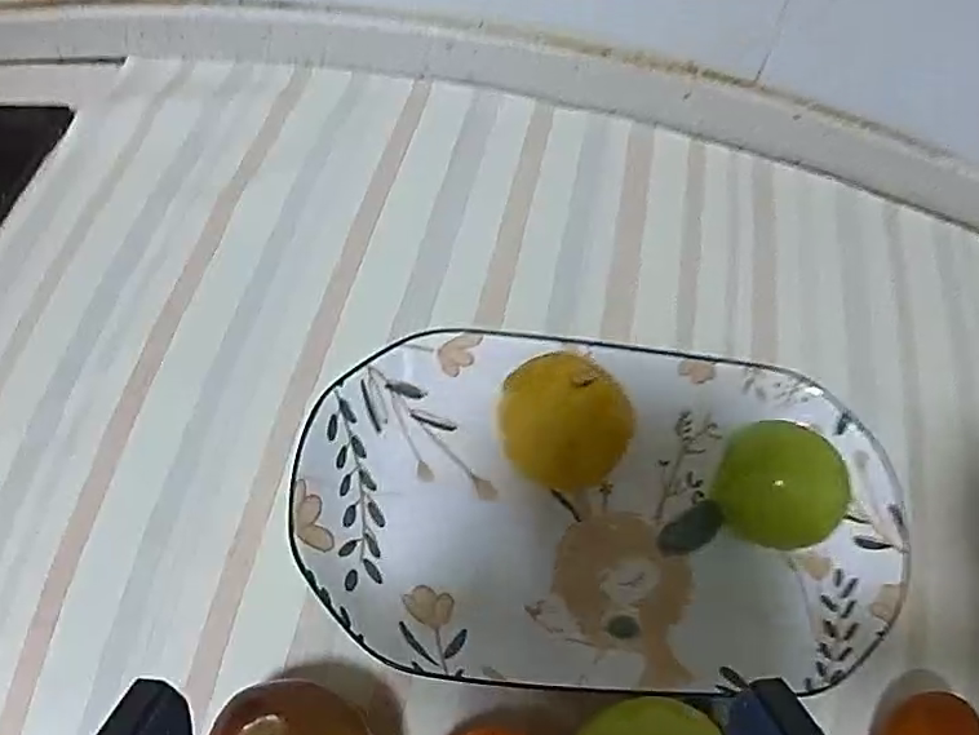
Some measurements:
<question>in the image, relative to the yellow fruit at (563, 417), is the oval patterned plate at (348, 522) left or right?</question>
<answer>left</answer>
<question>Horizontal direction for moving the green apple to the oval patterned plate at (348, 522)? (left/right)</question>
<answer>left</answer>
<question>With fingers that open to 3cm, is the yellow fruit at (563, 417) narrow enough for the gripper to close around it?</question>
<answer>Nope</answer>
